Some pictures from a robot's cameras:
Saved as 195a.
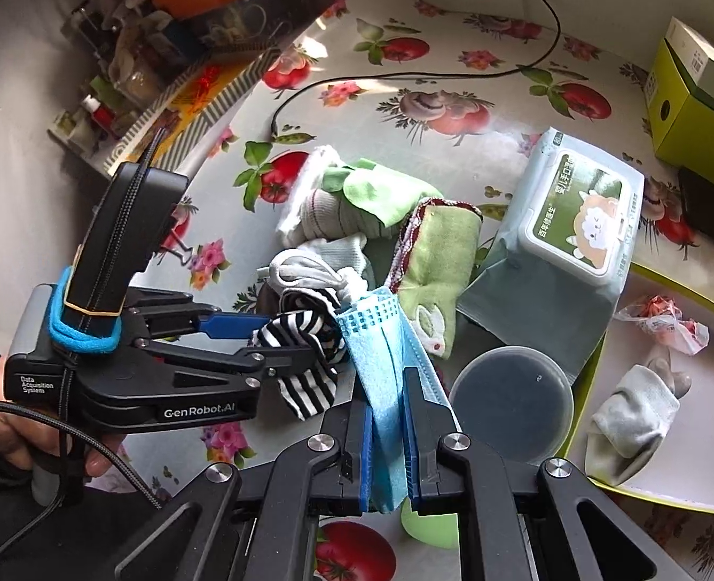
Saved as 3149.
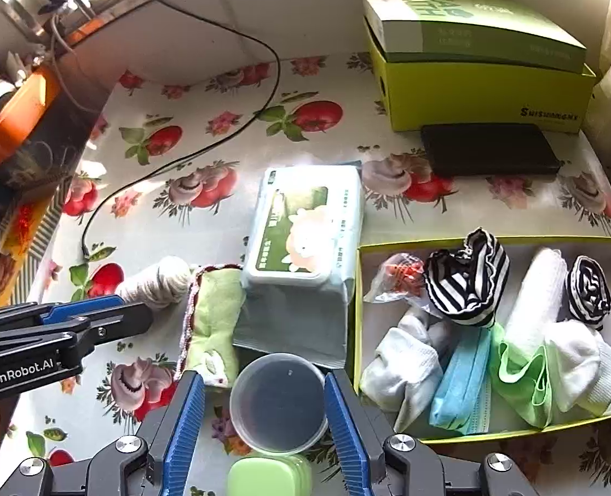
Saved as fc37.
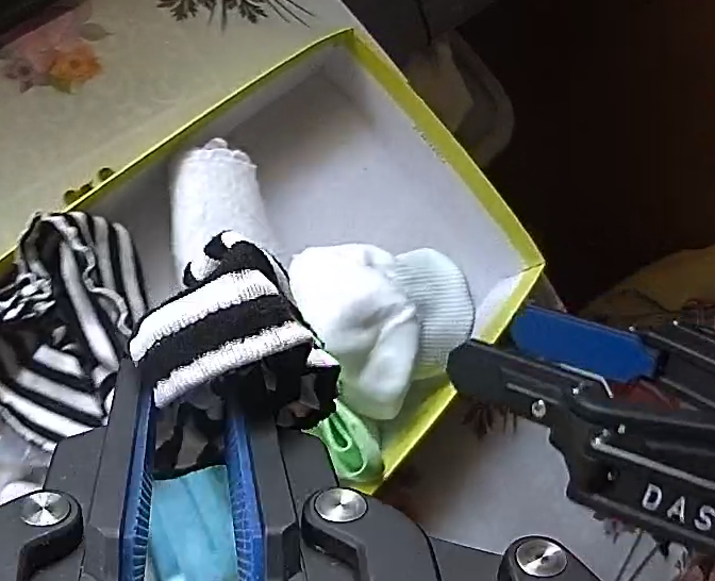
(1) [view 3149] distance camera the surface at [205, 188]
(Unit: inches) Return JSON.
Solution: {"result_in": 15.9}
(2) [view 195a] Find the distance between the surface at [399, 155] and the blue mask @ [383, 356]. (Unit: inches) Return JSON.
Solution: {"result_in": 9.6}
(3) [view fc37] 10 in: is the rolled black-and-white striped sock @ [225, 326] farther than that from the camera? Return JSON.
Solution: {"result": false}
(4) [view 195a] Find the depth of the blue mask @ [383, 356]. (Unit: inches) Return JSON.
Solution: {"result_in": 4.0}
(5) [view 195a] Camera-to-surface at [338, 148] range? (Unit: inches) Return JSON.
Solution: {"result_in": 12.5}
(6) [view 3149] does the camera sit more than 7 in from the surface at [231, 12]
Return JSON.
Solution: {"result": true}
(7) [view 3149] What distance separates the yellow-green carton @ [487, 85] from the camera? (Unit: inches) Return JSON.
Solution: {"result_in": 11.8}
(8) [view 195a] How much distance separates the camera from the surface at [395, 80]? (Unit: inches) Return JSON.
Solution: {"result_in": 13.2}
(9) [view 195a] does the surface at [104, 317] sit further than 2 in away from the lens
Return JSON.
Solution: {"result": true}
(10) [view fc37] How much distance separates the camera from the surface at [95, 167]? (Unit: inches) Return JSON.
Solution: {"result_in": 10.1}
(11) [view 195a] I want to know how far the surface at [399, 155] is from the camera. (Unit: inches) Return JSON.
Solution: {"result_in": 11.5}
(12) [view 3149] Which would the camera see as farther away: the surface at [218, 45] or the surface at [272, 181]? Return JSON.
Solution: {"result": "surface at [218, 45]"}
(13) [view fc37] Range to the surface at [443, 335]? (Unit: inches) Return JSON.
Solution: {"result_in": 10.7}
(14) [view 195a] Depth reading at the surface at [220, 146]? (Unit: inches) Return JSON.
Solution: {"result_in": 14.4}
